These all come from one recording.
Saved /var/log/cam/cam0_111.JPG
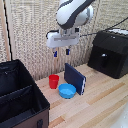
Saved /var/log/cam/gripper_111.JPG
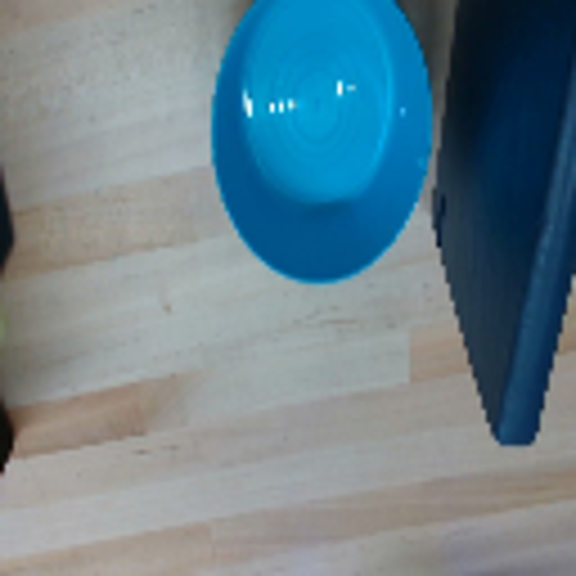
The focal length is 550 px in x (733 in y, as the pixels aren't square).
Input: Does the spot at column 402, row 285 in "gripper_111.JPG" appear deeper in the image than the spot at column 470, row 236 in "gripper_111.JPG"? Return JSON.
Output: {"value": true}
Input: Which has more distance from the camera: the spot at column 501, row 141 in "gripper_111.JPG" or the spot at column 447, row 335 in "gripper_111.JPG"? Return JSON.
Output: {"value": "spot at column 447, row 335 in \"gripper_111.JPG\""}
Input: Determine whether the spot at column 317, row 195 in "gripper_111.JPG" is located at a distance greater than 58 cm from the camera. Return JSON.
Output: {"value": false}
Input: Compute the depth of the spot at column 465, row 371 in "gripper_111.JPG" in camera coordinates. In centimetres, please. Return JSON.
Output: {"value_cm": 38.9}
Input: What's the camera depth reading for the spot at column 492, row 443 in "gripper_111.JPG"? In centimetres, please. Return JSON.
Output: {"value_cm": 41.2}
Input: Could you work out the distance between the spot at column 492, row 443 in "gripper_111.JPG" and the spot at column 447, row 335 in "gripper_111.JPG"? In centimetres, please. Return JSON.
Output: {"value_cm": 8.2}
